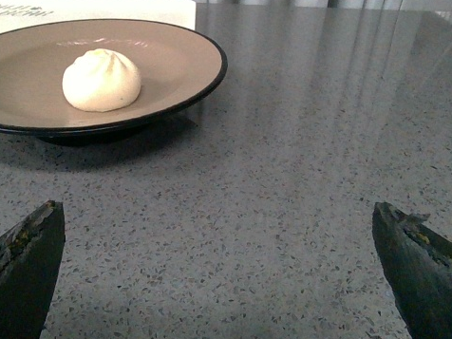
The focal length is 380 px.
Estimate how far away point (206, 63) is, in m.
0.307
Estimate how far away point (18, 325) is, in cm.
7.8
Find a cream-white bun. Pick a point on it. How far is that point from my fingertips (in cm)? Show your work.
Where the fingertips would meet: pixel (209, 212), depth ≈ 10.0 cm
Cream-white bun: pixel (102, 81), depth ≈ 27.1 cm
Forward = object depth - fingertip depth = 27.1 - 10.0 = 17.1 cm
Right of the fingertips ≈ -6.4 cm
Down from the fingertips ≈ -5.6 cm
Straight-line distance = √(forward² + right² + down²) = √(17.1² + (-6.4)² + (-5.6)²) = 19.1 cm
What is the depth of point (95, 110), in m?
0.287
